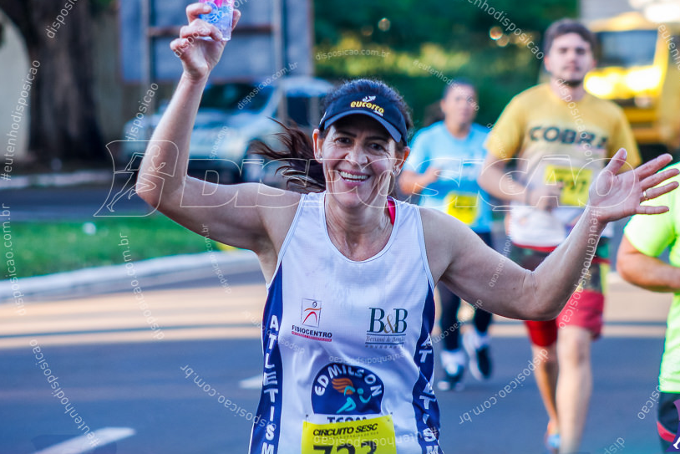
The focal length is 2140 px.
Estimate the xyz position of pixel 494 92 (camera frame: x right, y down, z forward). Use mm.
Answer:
(4195, -3641, 57903)

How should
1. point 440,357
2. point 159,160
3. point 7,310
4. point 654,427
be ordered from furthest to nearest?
point 7,310
point 440,357
point 654,427
point 159,160

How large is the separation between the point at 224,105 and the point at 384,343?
36.6 m

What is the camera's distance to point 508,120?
11.0 metres

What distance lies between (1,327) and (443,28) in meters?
51.1

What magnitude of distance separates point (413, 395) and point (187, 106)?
992mm

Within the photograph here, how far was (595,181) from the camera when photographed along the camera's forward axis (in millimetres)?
5728

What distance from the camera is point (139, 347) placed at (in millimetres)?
16382

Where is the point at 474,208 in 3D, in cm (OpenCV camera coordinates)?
(90, -12, 1432)

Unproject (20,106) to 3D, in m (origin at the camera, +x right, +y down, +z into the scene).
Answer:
(-7.92, -2.98, 53.14)

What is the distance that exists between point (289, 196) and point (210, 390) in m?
7.84

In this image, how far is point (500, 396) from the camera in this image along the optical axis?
540 inches

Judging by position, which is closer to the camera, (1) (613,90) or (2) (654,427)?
(2) (654,427)

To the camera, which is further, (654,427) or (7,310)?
(7,310)

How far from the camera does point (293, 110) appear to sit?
3855 centimetres

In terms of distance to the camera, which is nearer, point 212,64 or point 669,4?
point 212,64

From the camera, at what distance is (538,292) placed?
582 cm

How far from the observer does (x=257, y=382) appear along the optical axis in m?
14.0

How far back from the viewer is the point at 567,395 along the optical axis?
10.1m

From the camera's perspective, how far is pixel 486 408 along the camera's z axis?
13.0 meters

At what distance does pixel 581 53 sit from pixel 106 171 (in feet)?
121

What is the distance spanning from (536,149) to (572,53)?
0.53m

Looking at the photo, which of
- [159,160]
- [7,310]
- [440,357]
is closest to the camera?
[159,160]
